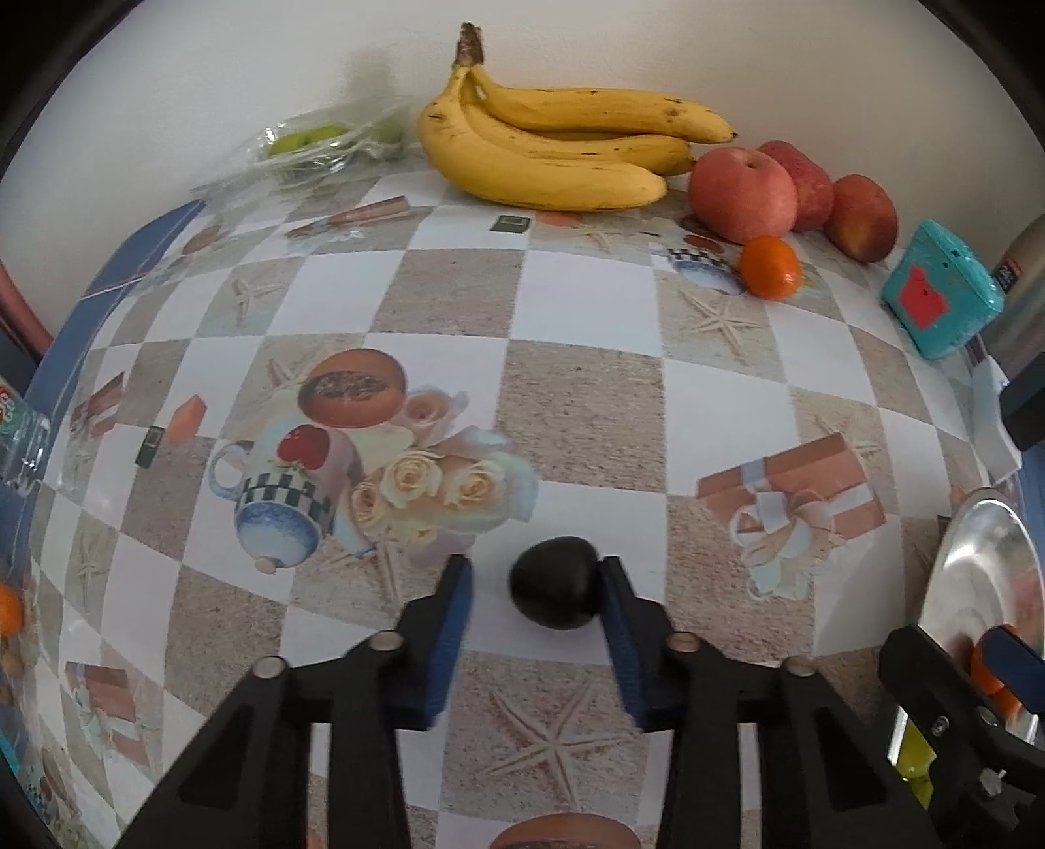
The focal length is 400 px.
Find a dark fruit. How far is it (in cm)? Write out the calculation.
Location: (553, 582)
Opposite edges: (509, 586), (598, 581)
Size in the image = √((598 − 509)² + (586 − 581)²) = 89 px
Physical size ≈ 2.6 cm
Depth = focal length × physical size / size in the image = 400 × 2.6 / 89 = 11.7 cm
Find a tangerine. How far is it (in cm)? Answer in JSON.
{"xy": [771, 270], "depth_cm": 16.1}
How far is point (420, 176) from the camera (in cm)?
24.2
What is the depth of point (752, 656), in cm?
11.4
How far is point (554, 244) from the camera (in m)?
0.192
